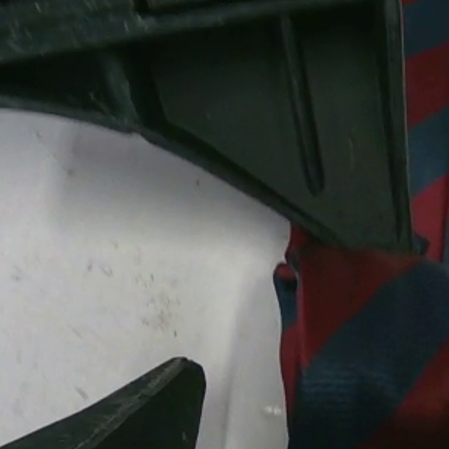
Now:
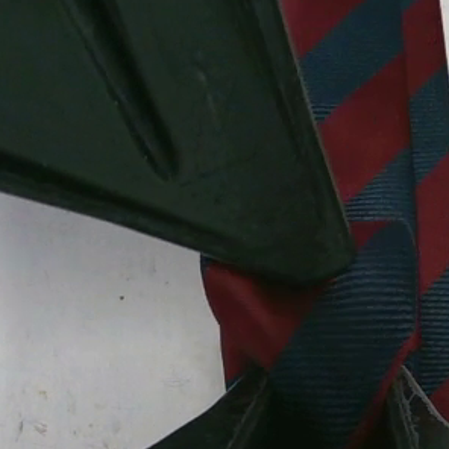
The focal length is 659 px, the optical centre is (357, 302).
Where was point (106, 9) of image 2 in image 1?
moved
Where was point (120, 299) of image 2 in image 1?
[196, 184]
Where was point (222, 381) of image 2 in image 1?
[272, 264]
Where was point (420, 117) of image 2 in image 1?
out of view
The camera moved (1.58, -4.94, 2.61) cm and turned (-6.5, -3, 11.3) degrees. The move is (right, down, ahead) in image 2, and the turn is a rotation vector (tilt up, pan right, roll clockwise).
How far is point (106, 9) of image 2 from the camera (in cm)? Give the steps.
Match in image 1: it moved, so can't triangulate
Depth by eye ≈ 8.2 cm
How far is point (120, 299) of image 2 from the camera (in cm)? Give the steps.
Match in image 1: (196, 184)
Lens distortion: small
With the camera's turn undone = (196, 184) rotated by (6.5, 3, -11.3) degrees = (201, 139)
Parallax in y = 139 - 299 = -160 px
Pixels from centre = 139 - 302 = -163 px
Depth = (focal length × move down - pixels from centre × move ahead) / parallax = (659 × (-4.94) - (-163) × 2.61) / (-160) = (-3255.46 - (-425.43)) / (-160) = -2830.03 / (-160) = 17.7 cm
